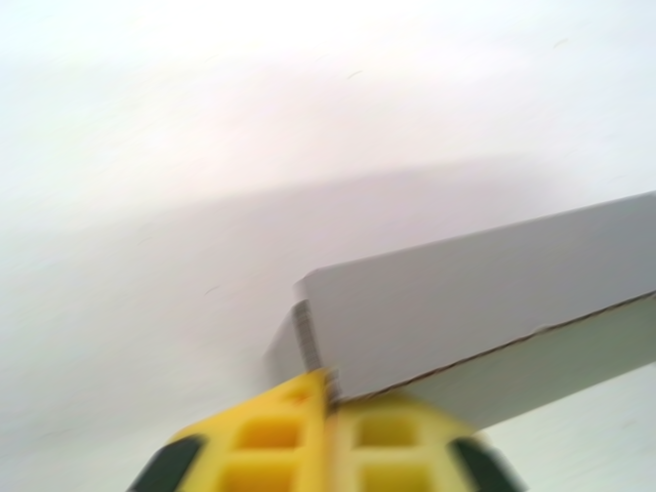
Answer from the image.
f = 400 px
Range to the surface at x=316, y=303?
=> 9.8 cm.
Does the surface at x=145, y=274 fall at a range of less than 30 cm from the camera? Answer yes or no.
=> Yes.
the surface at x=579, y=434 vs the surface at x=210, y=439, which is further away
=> The surface at x=579, y=434.
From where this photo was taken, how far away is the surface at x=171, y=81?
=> 22.9 cm.
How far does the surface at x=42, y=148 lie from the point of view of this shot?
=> 20.2 cm.
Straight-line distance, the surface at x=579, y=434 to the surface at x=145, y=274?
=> 23.4 cm.
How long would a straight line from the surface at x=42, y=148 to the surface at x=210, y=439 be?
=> 19.9 cm.
